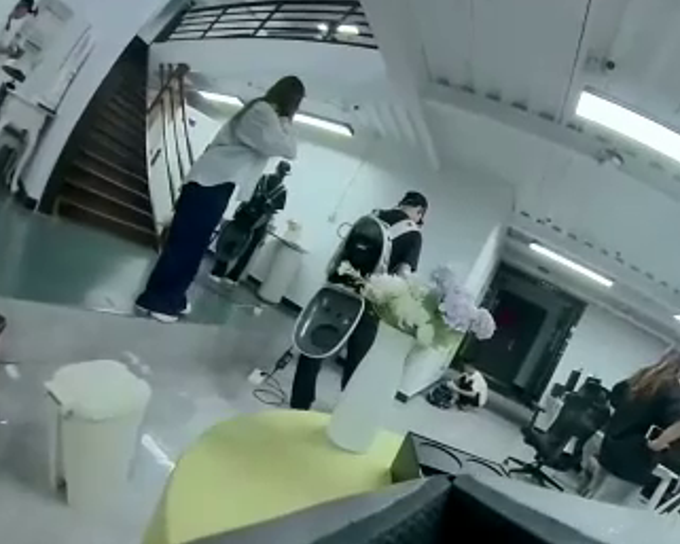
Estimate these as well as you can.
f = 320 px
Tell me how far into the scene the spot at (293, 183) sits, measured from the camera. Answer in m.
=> Roughly 4.98 m.
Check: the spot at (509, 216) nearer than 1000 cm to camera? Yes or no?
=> Yes.
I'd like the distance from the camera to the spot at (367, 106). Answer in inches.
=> Roughly 160 in.
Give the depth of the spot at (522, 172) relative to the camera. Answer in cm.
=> Roughly 326 cm.
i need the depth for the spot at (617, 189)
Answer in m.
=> Roughly 2.35 m.
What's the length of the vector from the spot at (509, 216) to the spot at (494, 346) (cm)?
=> Roughly 223 cm.
